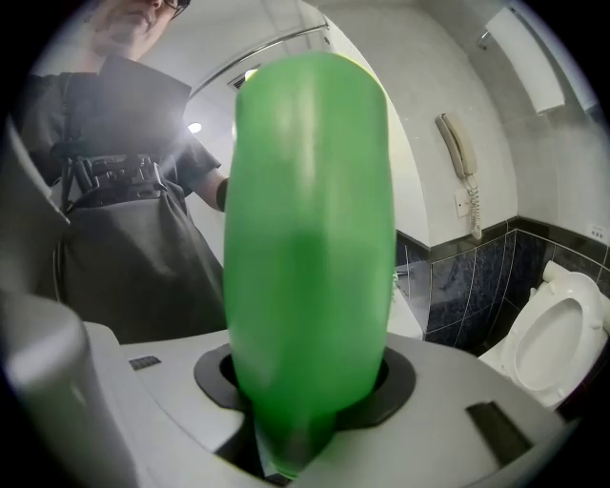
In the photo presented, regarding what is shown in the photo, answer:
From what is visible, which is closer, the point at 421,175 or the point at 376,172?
the point at 376,172

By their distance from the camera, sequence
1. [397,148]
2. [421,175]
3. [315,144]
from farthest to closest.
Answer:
[397,148] → [421,175] → [315,144]

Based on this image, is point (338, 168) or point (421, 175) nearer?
point (338, 168)

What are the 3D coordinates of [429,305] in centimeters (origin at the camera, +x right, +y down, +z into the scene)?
(53.4, 25.6, 47.9)

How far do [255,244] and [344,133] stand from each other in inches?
1.86

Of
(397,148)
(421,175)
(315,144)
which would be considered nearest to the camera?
(315,144)

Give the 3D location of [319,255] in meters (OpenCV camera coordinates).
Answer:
(0.004, 0.003, 0.042)

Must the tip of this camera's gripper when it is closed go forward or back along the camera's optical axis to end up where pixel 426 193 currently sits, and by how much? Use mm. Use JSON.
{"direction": "forward", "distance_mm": 266}

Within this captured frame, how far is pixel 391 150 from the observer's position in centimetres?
46.3

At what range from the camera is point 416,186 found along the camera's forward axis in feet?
1.293

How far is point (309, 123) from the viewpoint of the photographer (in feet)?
0.128

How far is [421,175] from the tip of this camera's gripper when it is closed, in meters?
0.536

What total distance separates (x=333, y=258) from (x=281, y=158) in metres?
0.035

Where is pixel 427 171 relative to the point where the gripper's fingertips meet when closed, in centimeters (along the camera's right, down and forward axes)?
(40.0, -29.5, 24.3)

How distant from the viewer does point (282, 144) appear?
0.133 feet

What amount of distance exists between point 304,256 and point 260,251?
1.4 cm

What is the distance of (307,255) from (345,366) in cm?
4.6

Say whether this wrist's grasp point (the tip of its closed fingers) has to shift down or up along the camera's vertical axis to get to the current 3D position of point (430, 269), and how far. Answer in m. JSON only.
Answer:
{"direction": "down", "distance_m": 0.034}

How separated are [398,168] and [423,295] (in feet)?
1.842

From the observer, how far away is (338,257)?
0.043m

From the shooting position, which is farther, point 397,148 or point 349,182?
point 397,148

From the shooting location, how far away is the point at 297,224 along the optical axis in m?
0.042

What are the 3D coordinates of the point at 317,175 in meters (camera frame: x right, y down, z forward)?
(0.004, -0.021, 0.041)

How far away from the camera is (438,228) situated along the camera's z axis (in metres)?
0.392

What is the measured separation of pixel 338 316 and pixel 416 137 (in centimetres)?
57.5

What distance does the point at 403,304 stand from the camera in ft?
2.653

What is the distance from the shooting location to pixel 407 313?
2.381ft
